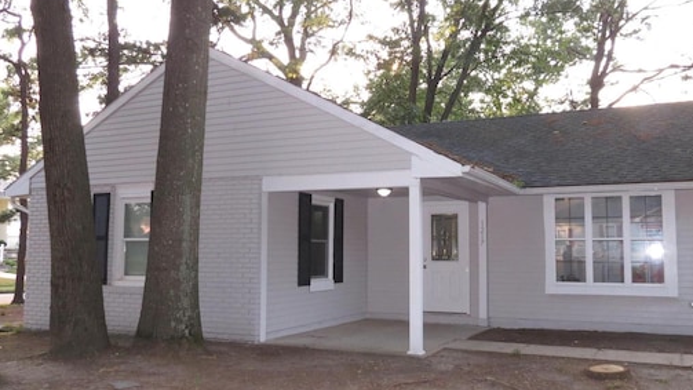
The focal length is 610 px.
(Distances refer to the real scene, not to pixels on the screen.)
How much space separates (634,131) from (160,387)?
32.6 feet

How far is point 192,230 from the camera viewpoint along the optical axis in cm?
849

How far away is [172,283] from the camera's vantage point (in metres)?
8.27

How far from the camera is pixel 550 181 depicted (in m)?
10.5

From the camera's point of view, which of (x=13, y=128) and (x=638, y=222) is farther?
(x=13, y=128)

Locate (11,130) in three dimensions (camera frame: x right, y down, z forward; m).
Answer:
(-10.53, -2.04, 19.71)

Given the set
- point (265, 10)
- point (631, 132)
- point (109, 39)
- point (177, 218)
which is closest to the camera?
point (177, 218)

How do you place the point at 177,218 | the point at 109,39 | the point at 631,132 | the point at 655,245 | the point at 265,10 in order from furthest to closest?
the point at 265,10 → the point at 109,39 → the point at 631,132 → the point at 655,245 → the point at 177,218

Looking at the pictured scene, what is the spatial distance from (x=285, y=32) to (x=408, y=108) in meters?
5.76

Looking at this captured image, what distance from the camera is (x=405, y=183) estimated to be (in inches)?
333

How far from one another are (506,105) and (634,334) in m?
18.5

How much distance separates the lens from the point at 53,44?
8401 millimetres

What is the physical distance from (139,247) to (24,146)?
30.5 feet

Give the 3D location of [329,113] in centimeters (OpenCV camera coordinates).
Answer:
(-25, -123, 928)

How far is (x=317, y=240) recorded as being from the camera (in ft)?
36.9

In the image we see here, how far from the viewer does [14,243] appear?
156ft

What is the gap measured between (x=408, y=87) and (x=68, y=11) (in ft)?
54.7

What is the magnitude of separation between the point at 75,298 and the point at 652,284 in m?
8.86

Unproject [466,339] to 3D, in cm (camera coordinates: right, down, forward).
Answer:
(193, 232, 970)

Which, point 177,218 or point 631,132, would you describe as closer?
point 177,218

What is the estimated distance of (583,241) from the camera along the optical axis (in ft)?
34.8

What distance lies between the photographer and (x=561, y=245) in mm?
10793

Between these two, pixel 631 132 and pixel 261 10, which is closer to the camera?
pixel 631 132
